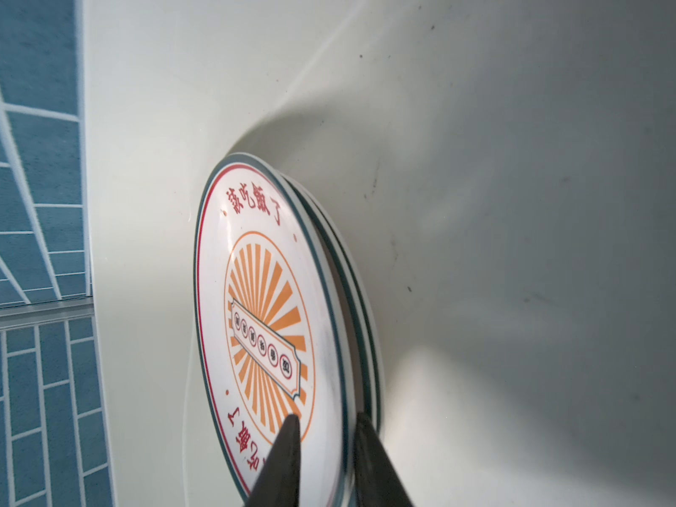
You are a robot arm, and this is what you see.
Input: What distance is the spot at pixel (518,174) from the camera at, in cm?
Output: 8.0 centimeters
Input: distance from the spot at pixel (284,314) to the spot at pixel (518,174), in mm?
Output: 103 millimeters
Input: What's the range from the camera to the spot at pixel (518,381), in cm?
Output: 8.3 centimeters
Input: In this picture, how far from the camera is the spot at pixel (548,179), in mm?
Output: 76 millimeters
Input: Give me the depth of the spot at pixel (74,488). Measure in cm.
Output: 45.1 centimeters
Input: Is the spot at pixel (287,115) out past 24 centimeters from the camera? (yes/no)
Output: No
